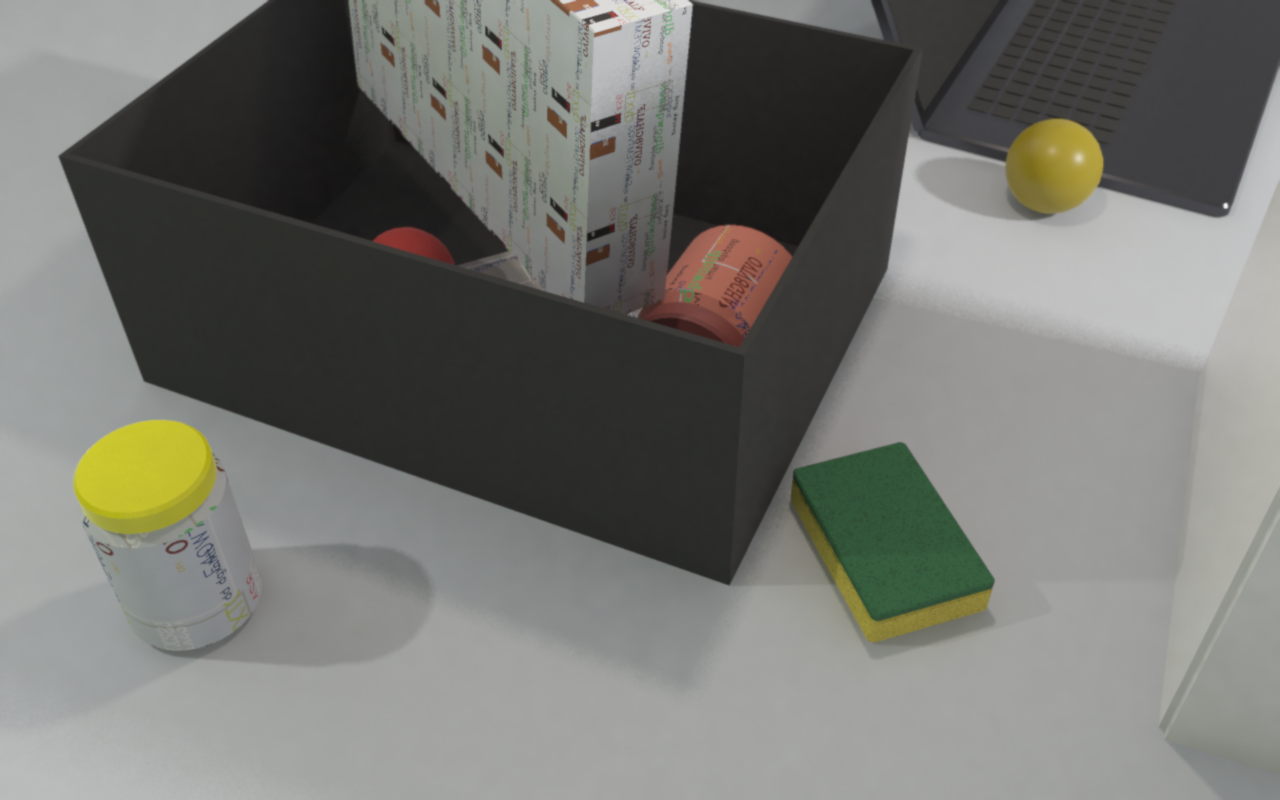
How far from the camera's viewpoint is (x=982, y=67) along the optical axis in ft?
3.517

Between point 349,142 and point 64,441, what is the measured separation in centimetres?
30.4

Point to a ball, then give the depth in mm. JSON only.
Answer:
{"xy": [1054, 166], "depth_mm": 901}

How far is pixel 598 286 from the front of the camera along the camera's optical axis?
0.708m

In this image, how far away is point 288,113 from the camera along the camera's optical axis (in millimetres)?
880

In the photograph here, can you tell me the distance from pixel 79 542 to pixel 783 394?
0.404 meters

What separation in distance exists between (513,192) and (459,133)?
6.3 cm

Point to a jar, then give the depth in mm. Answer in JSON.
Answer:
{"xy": [168, 534], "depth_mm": 618}

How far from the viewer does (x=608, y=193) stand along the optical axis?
666 millimetres

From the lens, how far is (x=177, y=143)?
0.788 metres

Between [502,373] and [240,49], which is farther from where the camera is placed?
[240,49]

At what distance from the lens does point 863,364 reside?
0.834 m

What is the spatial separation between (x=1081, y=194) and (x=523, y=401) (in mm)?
461

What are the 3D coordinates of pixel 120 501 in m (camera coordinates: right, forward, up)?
(-0.244, 0.610, -0.048)

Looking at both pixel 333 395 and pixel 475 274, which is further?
pixel 333 395

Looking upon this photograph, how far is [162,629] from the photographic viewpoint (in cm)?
66.2

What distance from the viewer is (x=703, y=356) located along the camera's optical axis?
1.973ft

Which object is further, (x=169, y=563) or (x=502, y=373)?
(x=502, y=373)

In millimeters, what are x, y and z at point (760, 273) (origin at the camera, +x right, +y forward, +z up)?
(71, 764, 74)
